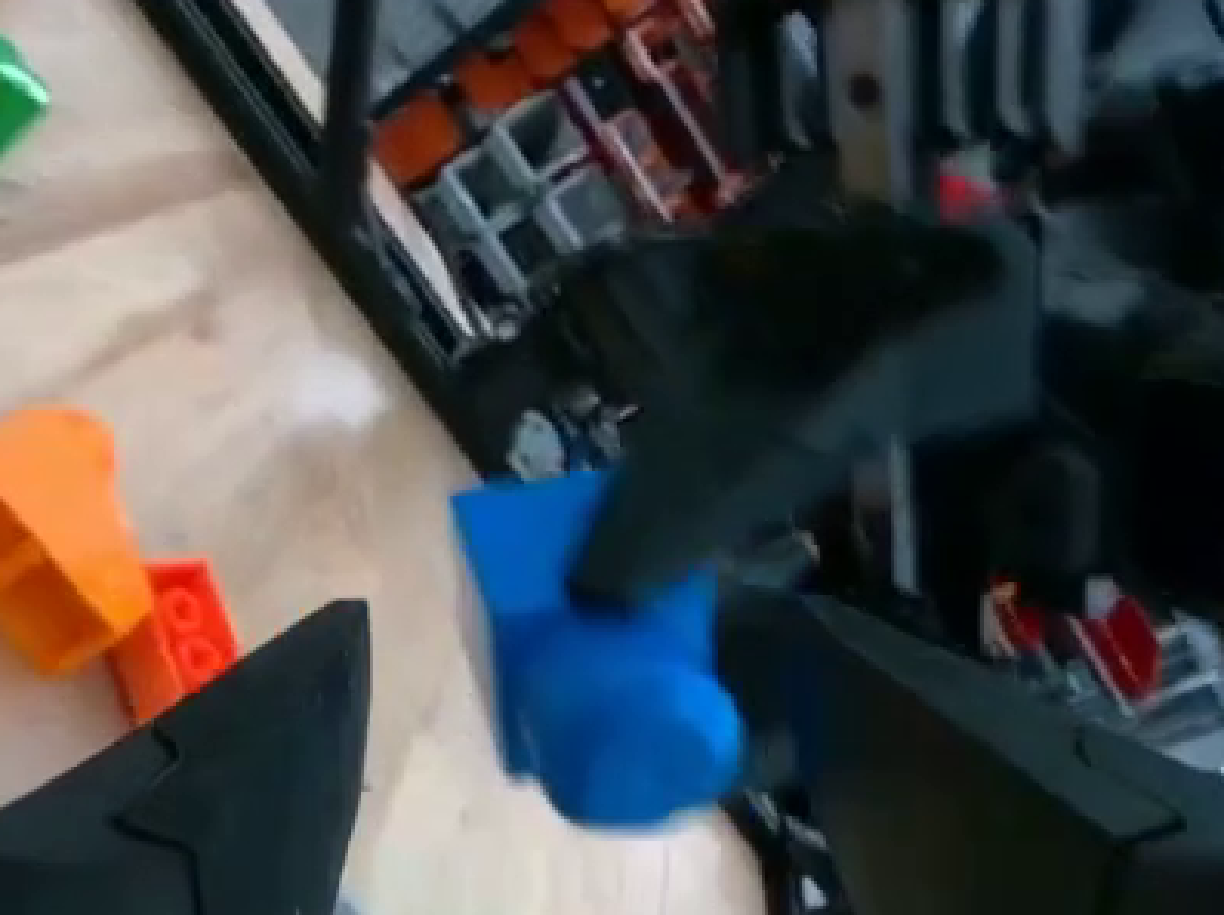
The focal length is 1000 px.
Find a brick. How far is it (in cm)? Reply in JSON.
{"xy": [587, 660], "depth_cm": 12.7}
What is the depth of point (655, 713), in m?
0.12
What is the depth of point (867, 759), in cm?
8.5
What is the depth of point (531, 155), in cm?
222.1
